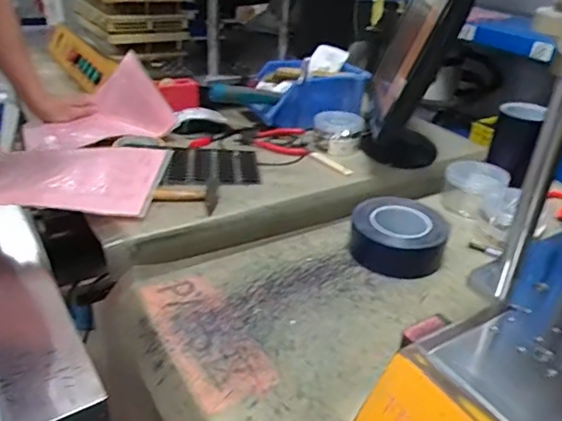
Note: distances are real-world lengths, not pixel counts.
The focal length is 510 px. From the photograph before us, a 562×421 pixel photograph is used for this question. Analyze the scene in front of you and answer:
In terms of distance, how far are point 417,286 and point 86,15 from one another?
3.256 feet

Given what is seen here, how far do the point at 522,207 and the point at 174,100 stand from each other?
33.65 inches

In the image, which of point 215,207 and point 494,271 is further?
point 215,207

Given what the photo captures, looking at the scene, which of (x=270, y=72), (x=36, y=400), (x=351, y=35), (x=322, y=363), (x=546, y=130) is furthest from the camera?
(x=351, y=35)

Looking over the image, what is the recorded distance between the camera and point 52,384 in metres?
0.625

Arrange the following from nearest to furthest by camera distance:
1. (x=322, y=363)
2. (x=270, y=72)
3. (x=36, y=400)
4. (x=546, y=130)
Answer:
(x=546, y=130) < (x=322, y=363) < (x=36, y=400) < (x=270, y=72)

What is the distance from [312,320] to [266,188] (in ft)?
1.078

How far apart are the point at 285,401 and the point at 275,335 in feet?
0.304

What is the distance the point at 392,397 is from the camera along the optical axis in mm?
424

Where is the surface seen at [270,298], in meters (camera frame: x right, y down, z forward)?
(-0.012, 0.108, 0.620)

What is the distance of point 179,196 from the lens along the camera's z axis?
0.790 m

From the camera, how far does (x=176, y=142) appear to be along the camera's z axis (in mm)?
997

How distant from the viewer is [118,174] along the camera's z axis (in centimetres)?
80.2

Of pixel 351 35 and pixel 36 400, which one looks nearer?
pixel 36 400

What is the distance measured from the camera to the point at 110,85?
1.045 metres

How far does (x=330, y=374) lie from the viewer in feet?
1.693

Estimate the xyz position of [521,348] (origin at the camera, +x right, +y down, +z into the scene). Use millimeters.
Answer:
(212, 122, 439)

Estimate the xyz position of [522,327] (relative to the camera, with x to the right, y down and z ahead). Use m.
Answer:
(0.225, 0.109, 0.463)

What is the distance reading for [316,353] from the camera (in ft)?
1.780

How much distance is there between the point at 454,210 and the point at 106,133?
67.0 cm

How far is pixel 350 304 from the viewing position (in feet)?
2.021

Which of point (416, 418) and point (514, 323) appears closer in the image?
point (416, 418)

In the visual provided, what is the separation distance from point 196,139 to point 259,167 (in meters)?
0.154
